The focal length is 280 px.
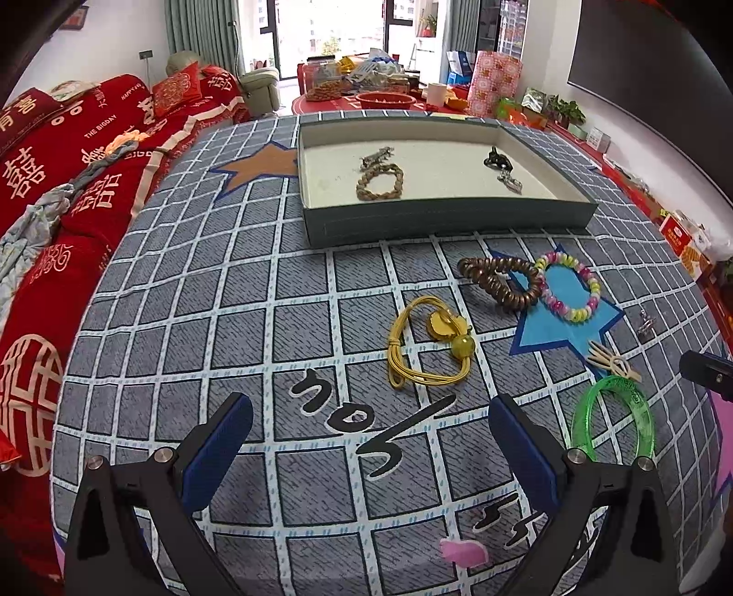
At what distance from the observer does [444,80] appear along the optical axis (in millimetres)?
2345

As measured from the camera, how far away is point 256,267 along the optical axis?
186mm

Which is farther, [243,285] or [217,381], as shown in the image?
[243,285]

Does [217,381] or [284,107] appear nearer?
[217,381]

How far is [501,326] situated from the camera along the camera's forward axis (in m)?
0.16

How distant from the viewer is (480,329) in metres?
0.16

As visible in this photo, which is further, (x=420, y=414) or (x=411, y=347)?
(x=411, y=347)

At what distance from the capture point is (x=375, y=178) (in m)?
0.25

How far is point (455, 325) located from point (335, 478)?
0.10 metres

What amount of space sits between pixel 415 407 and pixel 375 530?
0.208 feet

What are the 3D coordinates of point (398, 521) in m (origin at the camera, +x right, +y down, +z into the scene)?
(0.013, 0.092, 0.100)

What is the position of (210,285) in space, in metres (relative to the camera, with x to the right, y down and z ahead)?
(-0.113, -0.020, 0.177)

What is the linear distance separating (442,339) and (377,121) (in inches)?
11.65

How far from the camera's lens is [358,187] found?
22.9 cm

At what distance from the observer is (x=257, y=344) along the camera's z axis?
0.497ft

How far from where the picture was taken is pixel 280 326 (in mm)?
158

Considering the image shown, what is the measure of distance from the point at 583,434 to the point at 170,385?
234mm
